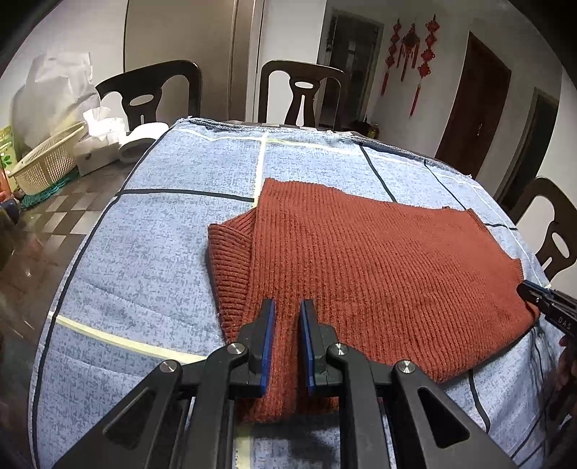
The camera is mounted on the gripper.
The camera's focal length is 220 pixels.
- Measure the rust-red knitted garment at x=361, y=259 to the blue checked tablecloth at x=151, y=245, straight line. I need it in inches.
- 6 in.
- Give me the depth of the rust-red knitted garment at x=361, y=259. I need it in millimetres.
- 154 mm.
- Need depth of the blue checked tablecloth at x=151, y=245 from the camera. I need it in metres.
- 0.16 m.
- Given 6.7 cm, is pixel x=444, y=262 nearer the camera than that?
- No.
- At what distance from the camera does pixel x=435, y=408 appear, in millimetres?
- 45 mm.
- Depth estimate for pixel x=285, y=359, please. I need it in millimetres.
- 106 mm.
